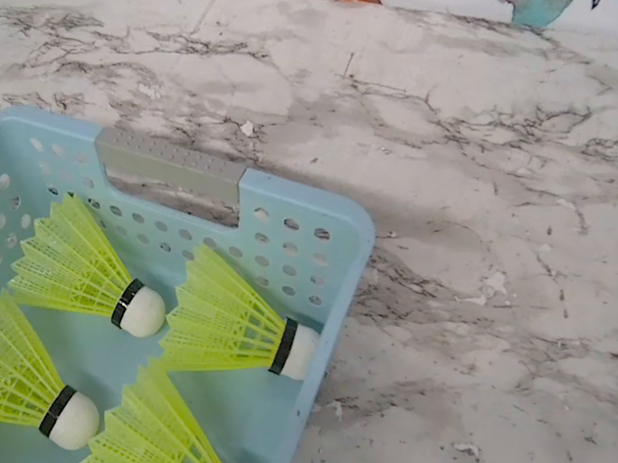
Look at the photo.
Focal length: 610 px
depth of the marble tabletop at 615,420 (mm): 313
depth of pixel 535,383 (mm): 322
depth of pixel 133,330 (mm): 310
depth of pixel 492,446 (mm): 301
depth of pixel 579,88 (mm): 451
depth of pixel 606,184 (mm): 402
the marble tabletop at 615,420 distance from pixel 606,184 (mm): 140
camera depth of pixel 77,246 (mm): 303
